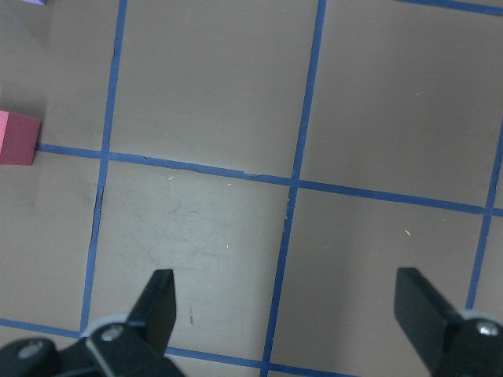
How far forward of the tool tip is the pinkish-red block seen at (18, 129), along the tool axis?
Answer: 0.273 m
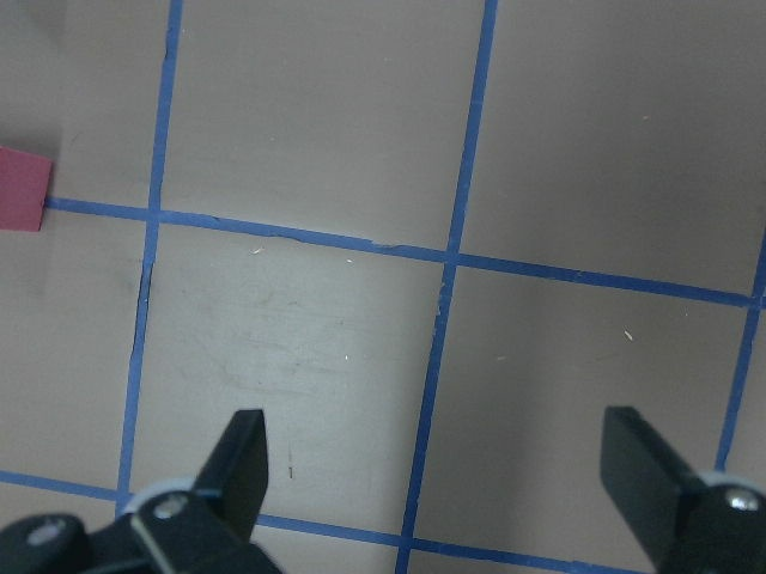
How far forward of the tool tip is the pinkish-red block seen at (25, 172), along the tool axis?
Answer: 0.272 m
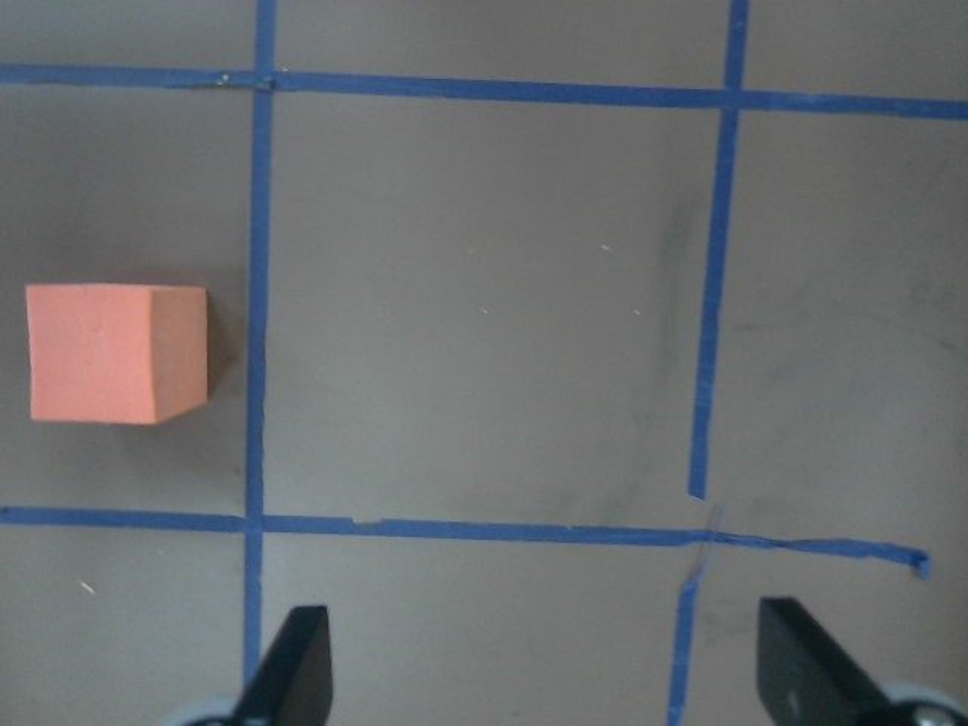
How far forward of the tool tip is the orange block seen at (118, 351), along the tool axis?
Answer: 0.161 m
